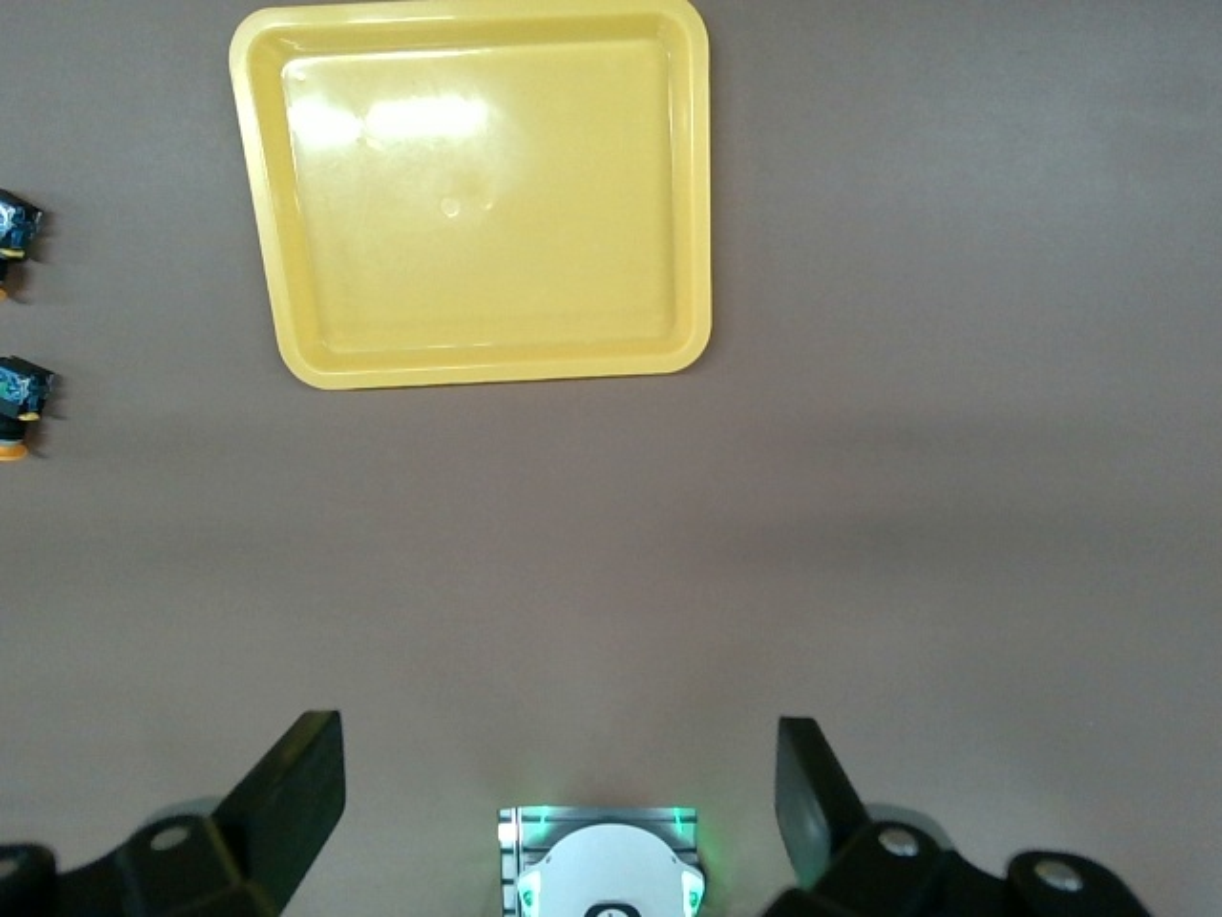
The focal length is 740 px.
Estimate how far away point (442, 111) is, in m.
0.545
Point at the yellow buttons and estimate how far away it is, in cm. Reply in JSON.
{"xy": [16, 230], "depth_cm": 54.3}
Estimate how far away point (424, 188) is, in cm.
56.0
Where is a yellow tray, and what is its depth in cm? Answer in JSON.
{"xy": [258, 191], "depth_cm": 53.3}
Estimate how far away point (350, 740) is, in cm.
69.6
